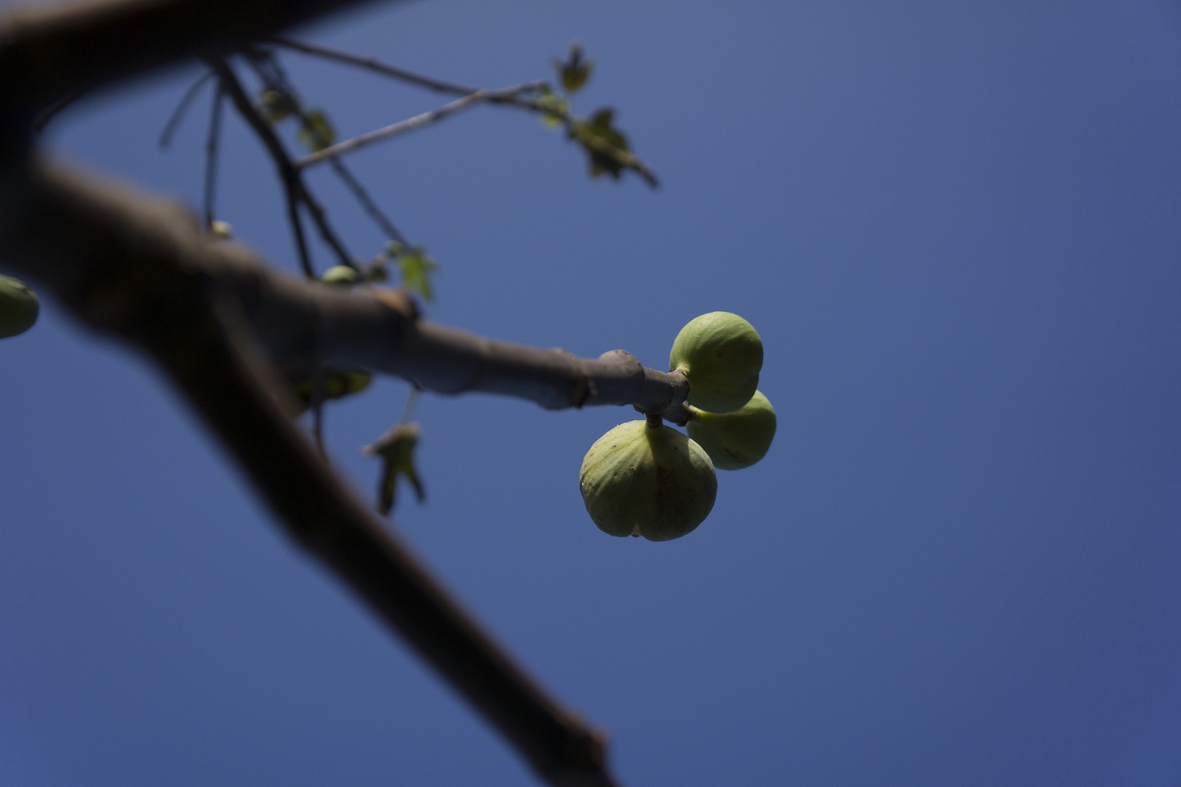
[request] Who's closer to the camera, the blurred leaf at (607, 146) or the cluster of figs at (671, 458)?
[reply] cluster of figs
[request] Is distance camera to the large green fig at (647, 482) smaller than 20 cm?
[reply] nope
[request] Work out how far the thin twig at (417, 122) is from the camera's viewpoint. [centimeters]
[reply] 29.5
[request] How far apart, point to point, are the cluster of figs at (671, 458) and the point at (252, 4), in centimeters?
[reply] 20.3
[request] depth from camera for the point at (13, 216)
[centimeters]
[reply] 10.3
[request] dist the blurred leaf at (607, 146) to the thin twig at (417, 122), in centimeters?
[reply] 8.4
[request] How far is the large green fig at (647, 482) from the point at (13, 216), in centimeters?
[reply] 20.9
